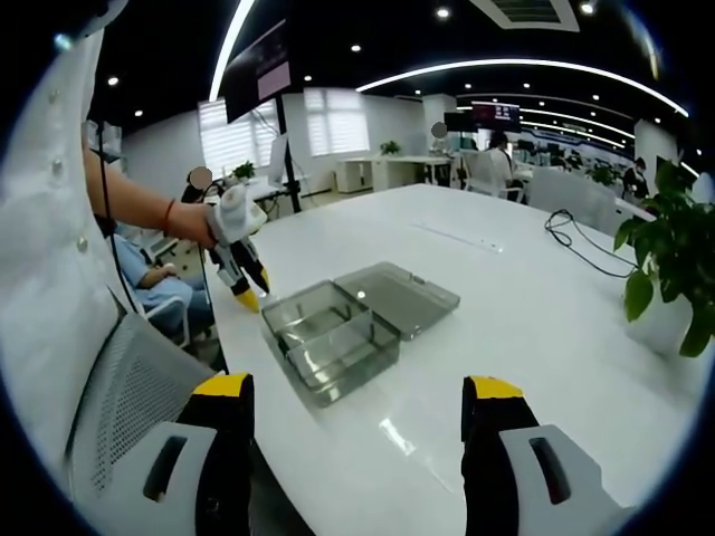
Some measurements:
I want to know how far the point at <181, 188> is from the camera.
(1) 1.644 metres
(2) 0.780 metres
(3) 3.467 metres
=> (3) 3.467 metres
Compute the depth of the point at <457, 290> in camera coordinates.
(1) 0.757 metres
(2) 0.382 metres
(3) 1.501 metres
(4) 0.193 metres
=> (2) 0.382 metres
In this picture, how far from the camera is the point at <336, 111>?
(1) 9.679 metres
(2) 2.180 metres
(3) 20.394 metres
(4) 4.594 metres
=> (4) 4.594 metres
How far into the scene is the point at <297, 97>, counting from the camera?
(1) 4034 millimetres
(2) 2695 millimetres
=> (1) 4034 millimetres
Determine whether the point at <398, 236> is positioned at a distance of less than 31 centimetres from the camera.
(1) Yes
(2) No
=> (2) No
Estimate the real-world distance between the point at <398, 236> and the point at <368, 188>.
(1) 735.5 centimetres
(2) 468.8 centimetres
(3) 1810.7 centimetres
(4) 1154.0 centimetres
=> (2) 468.8 centimetres
